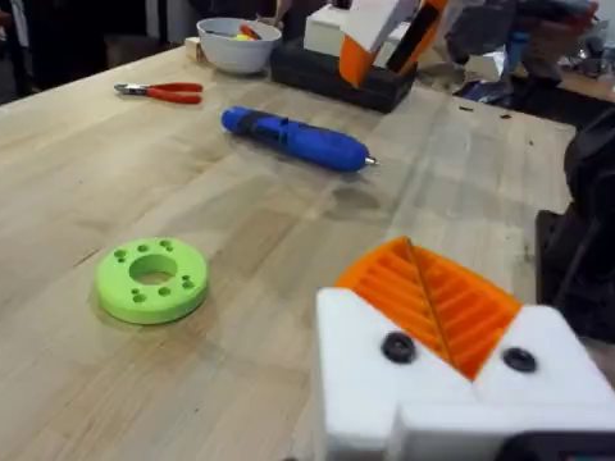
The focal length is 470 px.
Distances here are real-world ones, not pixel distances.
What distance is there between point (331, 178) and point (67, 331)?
13.79 inches

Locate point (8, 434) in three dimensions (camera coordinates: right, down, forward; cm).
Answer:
(-17.9, 12.2, 27.3)

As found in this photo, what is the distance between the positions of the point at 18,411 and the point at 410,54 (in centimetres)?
42.6

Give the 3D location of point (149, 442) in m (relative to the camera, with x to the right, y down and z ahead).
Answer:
(-0.097, 0.130, 0.282)

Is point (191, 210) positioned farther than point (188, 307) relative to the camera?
Yes

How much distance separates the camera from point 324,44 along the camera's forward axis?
31.97 inches

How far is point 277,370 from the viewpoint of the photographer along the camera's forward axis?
33.9 centimetres

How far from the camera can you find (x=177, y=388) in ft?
1.035

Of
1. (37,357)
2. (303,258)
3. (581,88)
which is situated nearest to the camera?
(37,357)

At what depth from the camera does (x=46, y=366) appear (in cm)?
31.4

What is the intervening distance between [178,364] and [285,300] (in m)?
0.106

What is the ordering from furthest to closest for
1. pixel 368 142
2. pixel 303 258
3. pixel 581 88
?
pixel 581 88 > pixel 368 142 > pixel 303 258

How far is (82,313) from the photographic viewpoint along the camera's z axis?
0.356 metres

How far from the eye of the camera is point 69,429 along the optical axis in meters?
0.281

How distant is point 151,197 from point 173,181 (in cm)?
4.1

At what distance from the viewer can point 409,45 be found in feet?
1.442

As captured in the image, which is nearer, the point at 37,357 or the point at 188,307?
the point at 37,357

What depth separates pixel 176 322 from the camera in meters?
0.362

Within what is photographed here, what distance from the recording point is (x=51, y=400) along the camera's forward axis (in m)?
0.295

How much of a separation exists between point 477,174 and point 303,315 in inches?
15.33

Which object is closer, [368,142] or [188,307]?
[188,307]

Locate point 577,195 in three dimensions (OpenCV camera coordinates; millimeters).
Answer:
(241, -31, 425)

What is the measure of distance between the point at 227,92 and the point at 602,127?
0.552m
